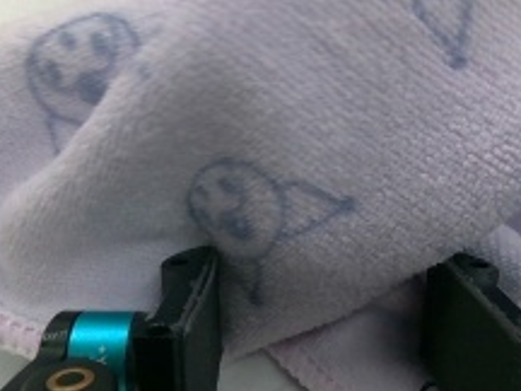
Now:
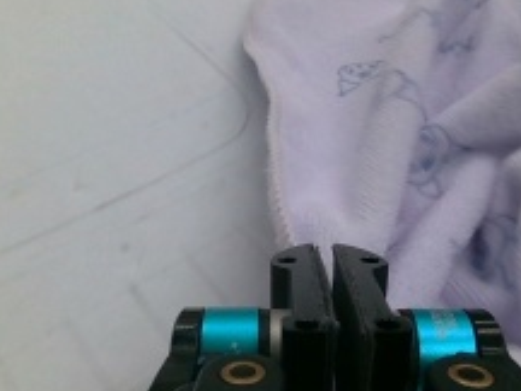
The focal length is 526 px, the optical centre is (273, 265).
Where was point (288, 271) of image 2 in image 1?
on the gripper
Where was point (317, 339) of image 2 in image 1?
on the gripper
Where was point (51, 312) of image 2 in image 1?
out of view
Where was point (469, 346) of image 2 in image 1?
on the gripper
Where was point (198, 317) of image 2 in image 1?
on the gripper
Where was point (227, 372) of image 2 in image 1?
on the gripper
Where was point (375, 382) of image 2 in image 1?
on the gripper
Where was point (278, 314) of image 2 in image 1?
on the gripper
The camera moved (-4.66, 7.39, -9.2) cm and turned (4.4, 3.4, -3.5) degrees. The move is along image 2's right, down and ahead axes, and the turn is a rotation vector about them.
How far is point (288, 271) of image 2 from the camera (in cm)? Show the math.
Match in image 1: it moves with the camera, so can't triangulate
Depth by eye ≈ 9.5 cm
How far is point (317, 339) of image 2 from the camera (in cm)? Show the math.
Match in image 1: it moves with the camera, so can't triangulate
Depth by eye ≈ 7.9 cm
